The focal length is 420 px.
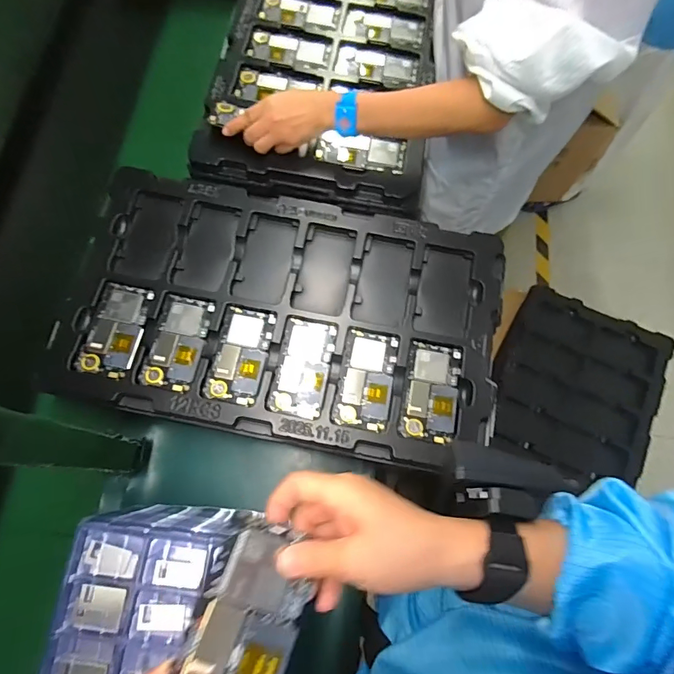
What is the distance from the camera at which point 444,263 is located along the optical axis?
0.596m

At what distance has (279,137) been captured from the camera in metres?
0.565

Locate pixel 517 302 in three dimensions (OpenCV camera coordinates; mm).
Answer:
(446, -85, 1037)

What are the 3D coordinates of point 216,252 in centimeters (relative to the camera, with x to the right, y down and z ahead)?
(-17.4, -12.2, 60.5)

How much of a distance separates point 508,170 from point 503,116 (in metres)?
0.216

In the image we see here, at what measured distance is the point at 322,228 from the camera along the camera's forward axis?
1.979ft

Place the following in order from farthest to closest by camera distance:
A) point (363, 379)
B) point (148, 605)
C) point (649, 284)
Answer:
point (649, 284), point (363, 379), point (148, 605)

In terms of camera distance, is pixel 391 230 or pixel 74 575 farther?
pixel 391 230

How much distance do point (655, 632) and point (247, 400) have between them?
0.420 metres

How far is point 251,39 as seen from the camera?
0.681 m

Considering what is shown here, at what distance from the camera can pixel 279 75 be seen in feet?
2.161

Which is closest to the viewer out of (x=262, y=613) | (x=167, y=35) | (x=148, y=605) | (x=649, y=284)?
(x=262, y=613)

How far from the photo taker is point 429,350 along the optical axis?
0.551 m

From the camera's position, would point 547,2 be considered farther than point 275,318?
No

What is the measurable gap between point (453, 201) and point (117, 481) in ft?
2.314

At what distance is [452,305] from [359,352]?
0.149 metres

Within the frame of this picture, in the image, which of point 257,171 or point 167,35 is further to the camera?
point 167,35

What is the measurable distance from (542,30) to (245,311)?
44.1 cm

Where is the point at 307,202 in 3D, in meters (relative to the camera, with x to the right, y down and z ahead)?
(-0.042, -0.193, 0.603)

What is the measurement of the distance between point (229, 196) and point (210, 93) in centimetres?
16.4

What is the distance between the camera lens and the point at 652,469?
4.650ft

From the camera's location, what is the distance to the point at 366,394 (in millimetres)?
529

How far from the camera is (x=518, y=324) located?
3.189ft
